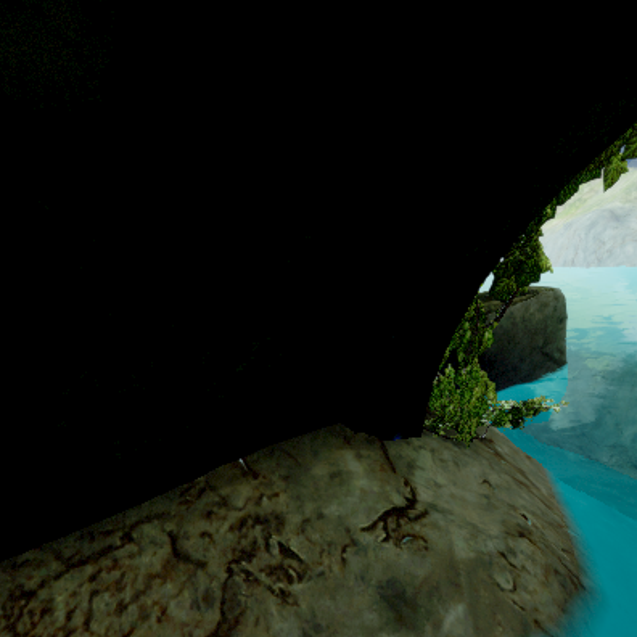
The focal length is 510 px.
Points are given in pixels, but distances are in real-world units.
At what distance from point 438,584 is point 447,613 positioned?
0.60 feet

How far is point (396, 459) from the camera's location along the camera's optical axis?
3.99 metres

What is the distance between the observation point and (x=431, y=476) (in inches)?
156

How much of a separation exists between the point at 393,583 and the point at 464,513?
835 millimetres

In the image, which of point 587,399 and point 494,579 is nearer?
point 494,579

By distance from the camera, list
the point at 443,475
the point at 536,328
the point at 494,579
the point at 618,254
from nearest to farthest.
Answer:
the point at 494,579 < the point at 443,475 < the point at 536,328 < the point at 618,254

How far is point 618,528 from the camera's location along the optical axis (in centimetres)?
479

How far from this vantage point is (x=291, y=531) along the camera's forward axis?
3416 mm

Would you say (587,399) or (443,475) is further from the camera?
(587,399)

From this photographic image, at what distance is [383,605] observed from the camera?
3057 mm

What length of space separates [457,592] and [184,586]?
175 centimetres

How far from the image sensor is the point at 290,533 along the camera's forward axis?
11.2 ft

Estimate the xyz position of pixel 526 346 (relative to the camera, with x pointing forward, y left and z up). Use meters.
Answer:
(8.47, -3.56, -0.51)

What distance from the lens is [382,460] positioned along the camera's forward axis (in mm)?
3923

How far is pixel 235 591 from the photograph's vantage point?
3.13 metres

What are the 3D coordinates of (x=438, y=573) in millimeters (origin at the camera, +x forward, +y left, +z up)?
(3235, -803, -1716)

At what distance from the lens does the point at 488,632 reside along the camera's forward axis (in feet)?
9.82

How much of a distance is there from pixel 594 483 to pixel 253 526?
765 cm

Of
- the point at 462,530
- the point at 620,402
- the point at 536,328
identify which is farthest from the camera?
the point at 620,402

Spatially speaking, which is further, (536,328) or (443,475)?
(536,328)

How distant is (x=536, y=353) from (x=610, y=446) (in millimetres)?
18528

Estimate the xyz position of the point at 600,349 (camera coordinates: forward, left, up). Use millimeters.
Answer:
(27875, -16061, -1861)

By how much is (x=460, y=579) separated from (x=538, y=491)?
1.67 metres
